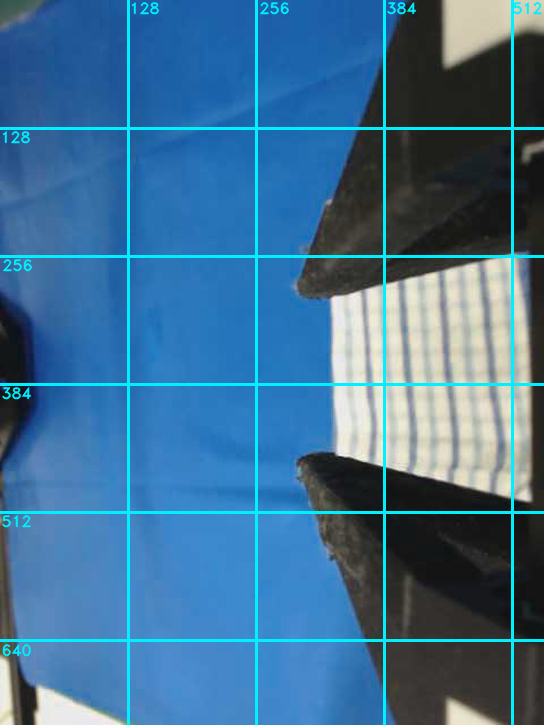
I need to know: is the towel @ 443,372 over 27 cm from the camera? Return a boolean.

true

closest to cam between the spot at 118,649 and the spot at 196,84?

the spot at 196,84

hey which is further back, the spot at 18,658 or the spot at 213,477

the spot at 18,658

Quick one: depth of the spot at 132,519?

~62.1 cm

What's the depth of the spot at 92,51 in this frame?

~63.8 cm

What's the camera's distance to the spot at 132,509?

~62.1 cm

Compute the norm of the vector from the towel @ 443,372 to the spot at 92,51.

~43.6 cm

